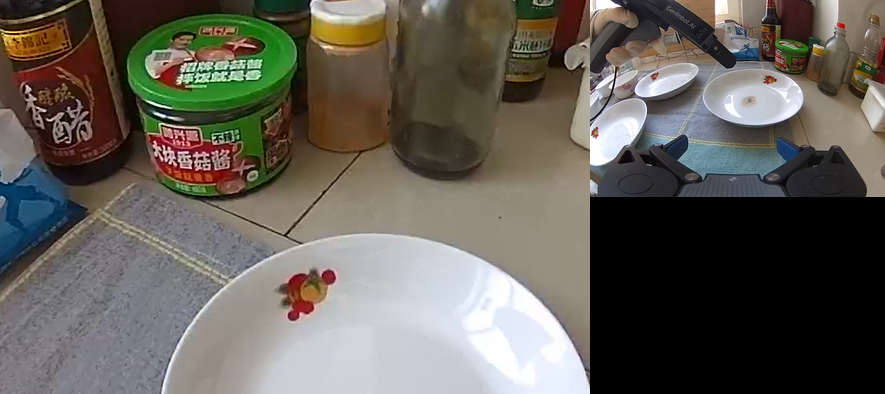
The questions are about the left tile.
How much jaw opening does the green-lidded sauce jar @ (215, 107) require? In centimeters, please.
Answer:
9.1 cm
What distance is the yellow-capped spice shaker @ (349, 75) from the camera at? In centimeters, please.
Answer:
35.9 cm
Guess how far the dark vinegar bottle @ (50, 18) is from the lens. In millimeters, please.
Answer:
288 mm
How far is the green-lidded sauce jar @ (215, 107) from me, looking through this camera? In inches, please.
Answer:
12.3 in
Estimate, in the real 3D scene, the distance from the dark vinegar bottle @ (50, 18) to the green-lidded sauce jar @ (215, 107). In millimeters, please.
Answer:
112 mm
